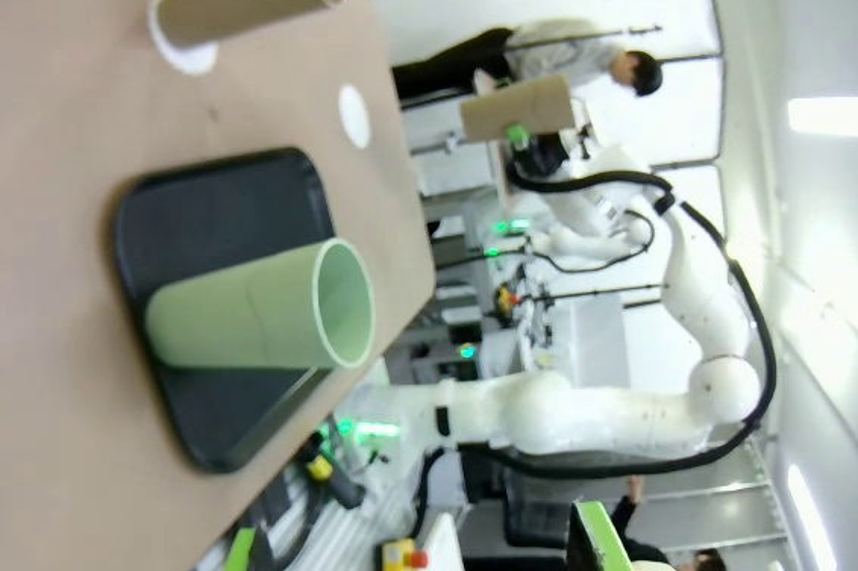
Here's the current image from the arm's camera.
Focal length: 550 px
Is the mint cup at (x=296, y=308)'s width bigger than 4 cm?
yes
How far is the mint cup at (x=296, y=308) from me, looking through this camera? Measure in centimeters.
33.0 cm
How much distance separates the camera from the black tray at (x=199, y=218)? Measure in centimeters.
46.6 cm
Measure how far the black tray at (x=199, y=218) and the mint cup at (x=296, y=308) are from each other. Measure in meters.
0.193 m
